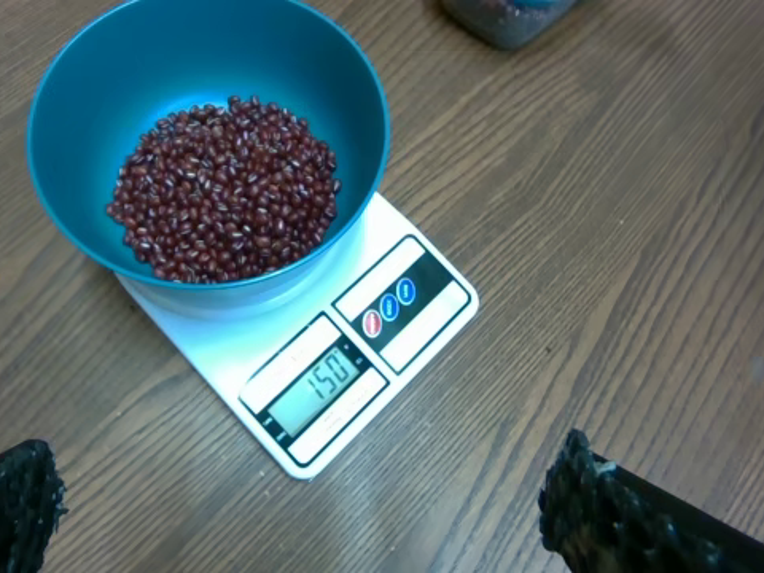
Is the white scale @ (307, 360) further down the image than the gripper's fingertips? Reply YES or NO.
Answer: NO
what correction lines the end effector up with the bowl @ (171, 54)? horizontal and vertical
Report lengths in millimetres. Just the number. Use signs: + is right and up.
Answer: [-79, 63]
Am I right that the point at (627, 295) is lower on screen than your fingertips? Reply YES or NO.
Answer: NO
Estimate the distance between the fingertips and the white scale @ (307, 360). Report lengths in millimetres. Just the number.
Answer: 195
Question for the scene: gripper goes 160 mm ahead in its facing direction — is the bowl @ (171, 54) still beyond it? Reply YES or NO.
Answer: YES
